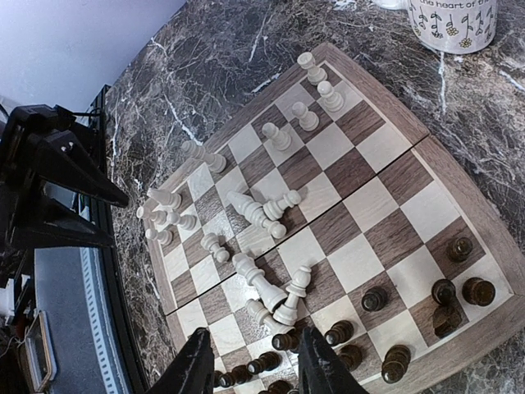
Operator: Shift needed to aim at the white rook @ (x=216, y=162), excluding any forward motion?
Robot: 37 millimetres left, 5 millimetres up
Operator: With respect to the gripper, is the dark pawn @ (x=394, y=367) located on the left or on the right?
Robot: right
Operator: what's the in-plane offset to the white flower-patterned mug from the tool tip's line
Robot: 156 millimetres right, 142 millimetres up
Operator: In the wrist image, what vertical offset does the dark pawn @ (x=394, y=367) have from the end effector's pointing axis?
Robot: 42 millimetres down
